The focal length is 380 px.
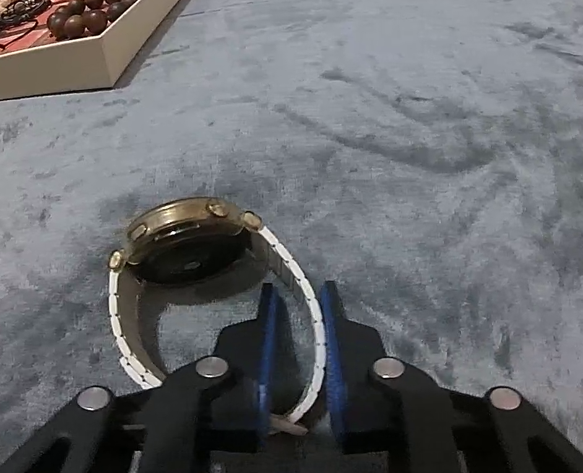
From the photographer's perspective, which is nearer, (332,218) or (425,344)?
(425,344)

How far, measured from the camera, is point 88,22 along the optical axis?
0.24m

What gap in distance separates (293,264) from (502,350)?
0.261 feet

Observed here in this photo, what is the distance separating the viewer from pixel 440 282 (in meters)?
0.13

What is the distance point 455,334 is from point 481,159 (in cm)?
8.5

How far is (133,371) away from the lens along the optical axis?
0.10m

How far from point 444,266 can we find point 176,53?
0.671ft

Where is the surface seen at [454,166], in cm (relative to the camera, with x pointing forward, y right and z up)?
(15.6, 7.2, 3.0)

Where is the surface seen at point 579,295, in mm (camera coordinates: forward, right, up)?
(122, 116, -27)

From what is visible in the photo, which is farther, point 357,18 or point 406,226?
point 357,18

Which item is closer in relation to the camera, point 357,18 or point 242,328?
point 242,328

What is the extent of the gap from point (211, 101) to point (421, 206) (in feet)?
0.37

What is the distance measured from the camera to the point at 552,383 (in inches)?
4.09

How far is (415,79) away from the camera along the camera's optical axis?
0.614ft

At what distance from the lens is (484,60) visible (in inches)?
7.63

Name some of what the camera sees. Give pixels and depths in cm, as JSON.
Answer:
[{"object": "watch", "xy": [195, 247], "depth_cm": 11.4}, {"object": "grey plush blanket", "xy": [449, 104], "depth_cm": 17.6}]

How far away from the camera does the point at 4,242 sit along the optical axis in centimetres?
13.6

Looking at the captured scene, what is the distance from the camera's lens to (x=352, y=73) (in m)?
0.19
